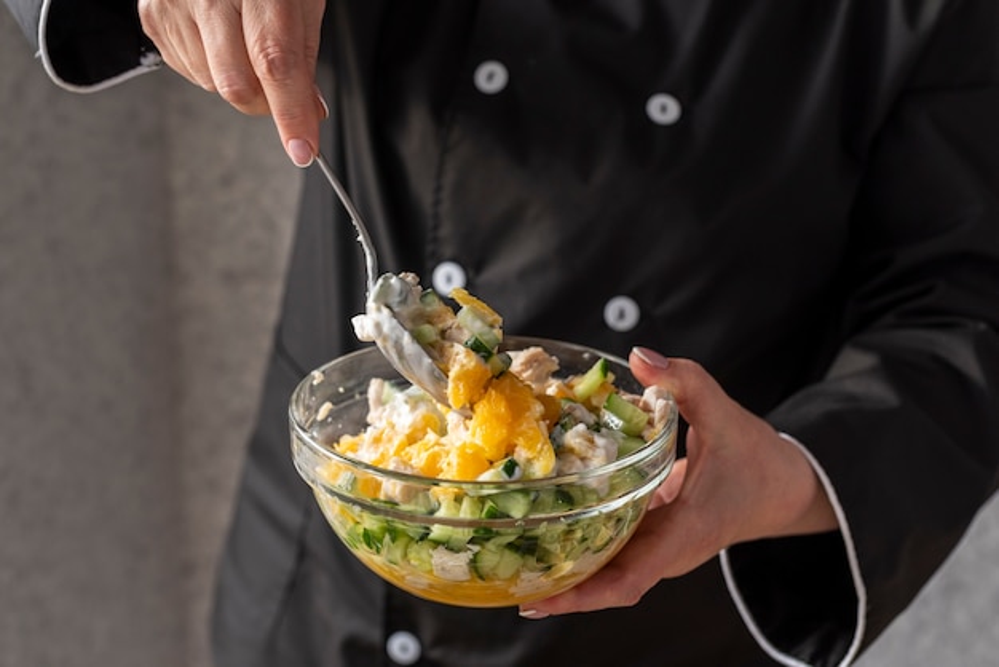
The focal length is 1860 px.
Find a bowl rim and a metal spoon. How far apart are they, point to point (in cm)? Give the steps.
Bowl rim: pixel (492, 485), depth: about 81.9 cm
Metal spoon: pixel (386, 310), depth: about 85.9 cm
Gap in the image plane: about 9.2 cm
Depth gap = 85.9 - 81.9 = 4.0 cm
Distance = sqrt(gap in the image plane^2 + depth gap^2) = sqrt(9.2^2 + 4.0^2) = 10.0 cm
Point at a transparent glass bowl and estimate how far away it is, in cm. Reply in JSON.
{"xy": [471, 513], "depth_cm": 82.5}
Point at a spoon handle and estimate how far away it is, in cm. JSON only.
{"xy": [356, 221], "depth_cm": 88.4}
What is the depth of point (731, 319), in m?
1.102
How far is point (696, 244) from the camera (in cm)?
108.7
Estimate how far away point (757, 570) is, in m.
1.078
